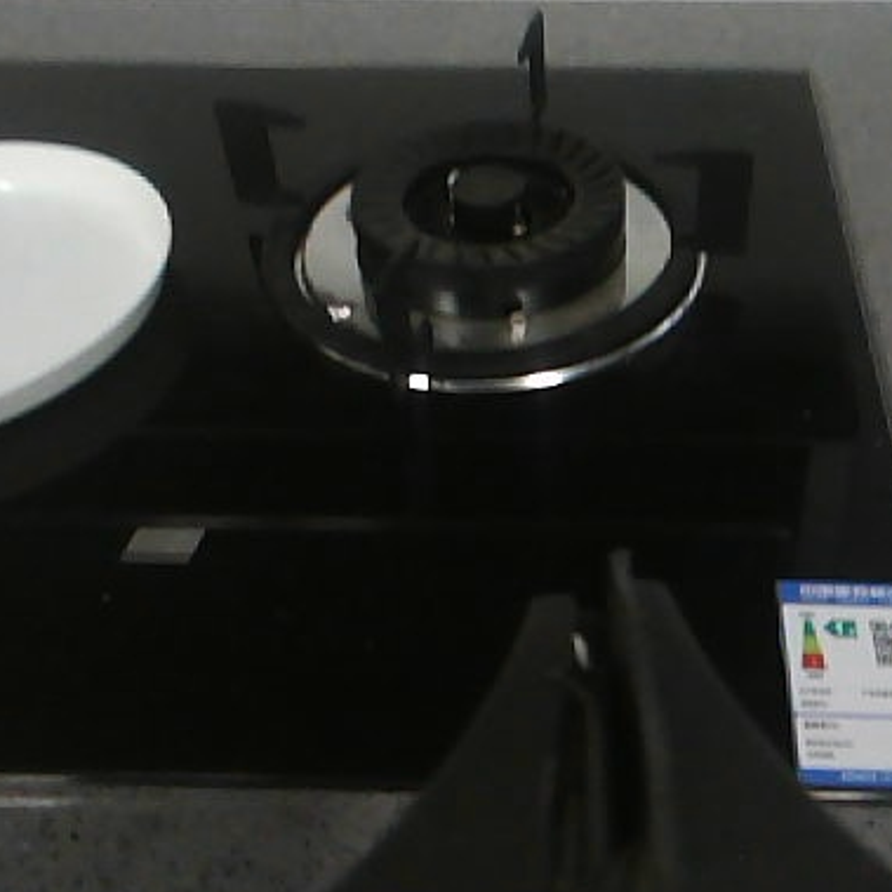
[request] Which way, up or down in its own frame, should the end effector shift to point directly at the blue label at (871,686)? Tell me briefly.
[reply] It's down in the gripper's frame.
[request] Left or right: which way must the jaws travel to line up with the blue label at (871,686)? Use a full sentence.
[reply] Measured against the claw, the blue label at (871,686) lies right.
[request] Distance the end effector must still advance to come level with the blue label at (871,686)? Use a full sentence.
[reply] The forward distance from the fingertips along the gripper's pointing direction to the blue label at (871,686) is 17.7 cm.
